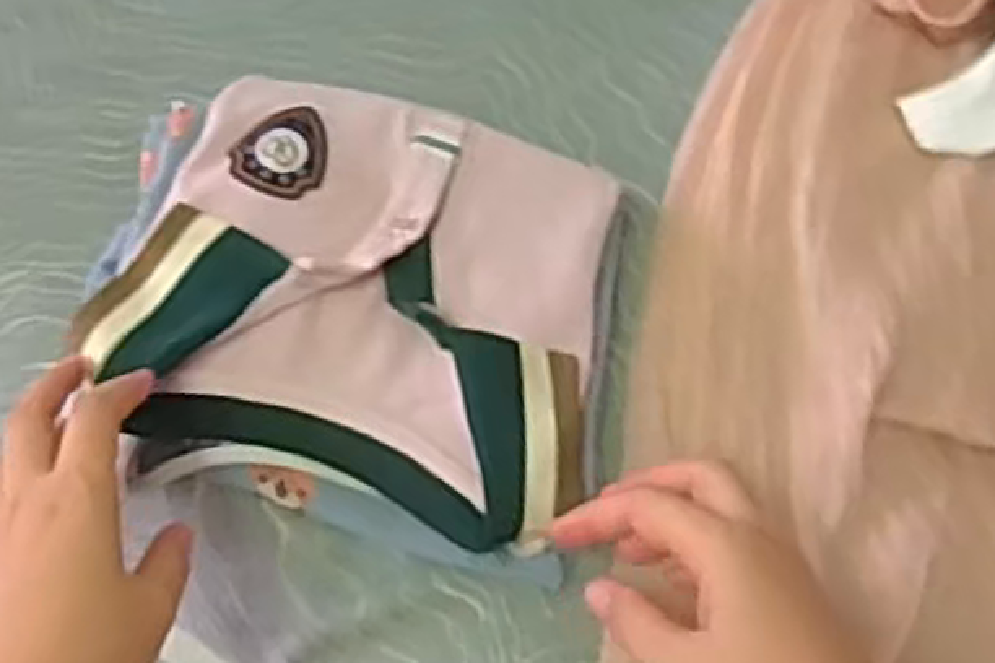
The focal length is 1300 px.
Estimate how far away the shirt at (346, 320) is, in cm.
59.6
